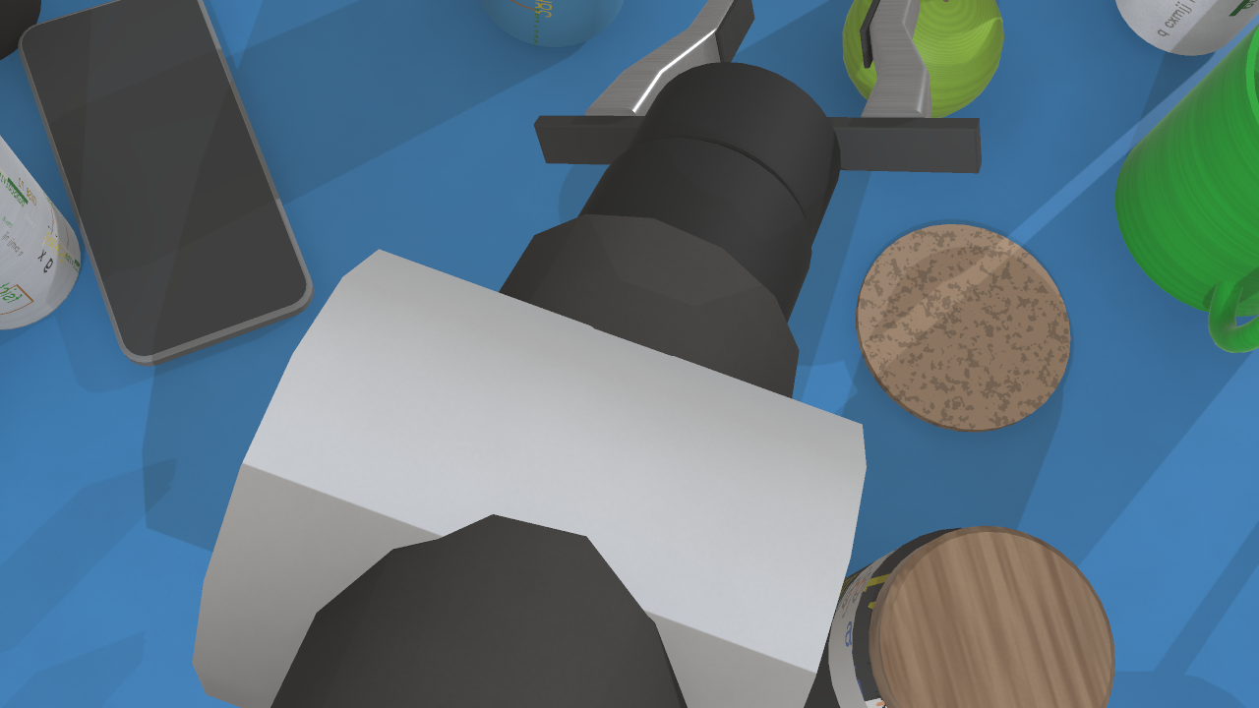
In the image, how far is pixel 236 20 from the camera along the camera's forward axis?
21.00 inches

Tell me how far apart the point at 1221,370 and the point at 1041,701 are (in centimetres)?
25.1

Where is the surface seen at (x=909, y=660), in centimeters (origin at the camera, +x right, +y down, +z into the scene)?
(7.2, 7.9, 33.2)

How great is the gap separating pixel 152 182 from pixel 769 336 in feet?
0.996

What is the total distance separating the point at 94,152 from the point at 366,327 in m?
0.309

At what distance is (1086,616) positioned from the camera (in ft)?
1.115

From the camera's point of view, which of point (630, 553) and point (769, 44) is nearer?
point (630, 553)

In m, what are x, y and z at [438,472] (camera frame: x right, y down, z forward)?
(-0.034, 0.021, 0.232)

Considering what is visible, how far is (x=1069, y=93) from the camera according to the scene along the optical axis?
1.839ft

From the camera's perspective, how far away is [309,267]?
50.3cm

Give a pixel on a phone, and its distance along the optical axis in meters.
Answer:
[164, 176], 0.500 meters

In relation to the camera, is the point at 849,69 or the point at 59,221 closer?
the point at 59,221

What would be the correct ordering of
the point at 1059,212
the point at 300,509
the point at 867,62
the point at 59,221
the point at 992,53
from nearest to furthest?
the point at 300,509
the point at 867,62
the point at 59,221
the point at 992,53
the point at 1059,212

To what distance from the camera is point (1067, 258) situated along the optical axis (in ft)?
1.758

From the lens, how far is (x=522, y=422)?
9.36 inches

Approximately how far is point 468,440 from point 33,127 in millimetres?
360

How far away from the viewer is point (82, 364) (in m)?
0.483

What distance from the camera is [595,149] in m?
0.396
